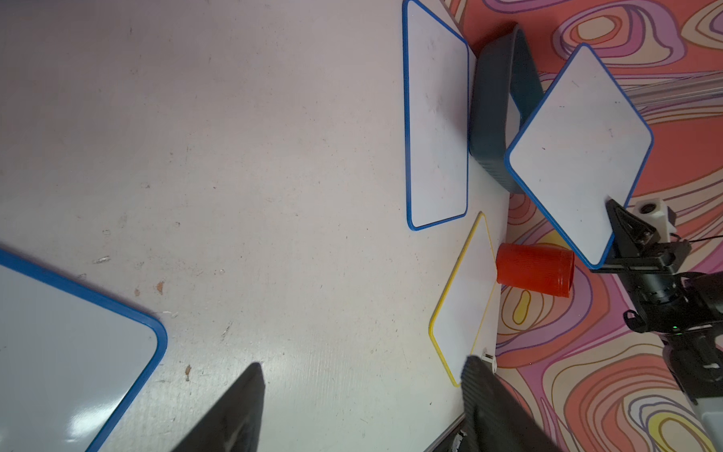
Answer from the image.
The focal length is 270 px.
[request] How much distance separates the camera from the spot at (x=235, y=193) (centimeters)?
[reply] 20.9cm.
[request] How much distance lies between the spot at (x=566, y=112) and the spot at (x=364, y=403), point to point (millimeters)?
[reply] 485mm.
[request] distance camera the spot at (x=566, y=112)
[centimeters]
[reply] 41.1cm.
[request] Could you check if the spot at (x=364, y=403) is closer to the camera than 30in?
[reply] Yes.
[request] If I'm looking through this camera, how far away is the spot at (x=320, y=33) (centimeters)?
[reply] 26.0cm.
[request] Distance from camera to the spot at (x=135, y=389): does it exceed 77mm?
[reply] Yes.
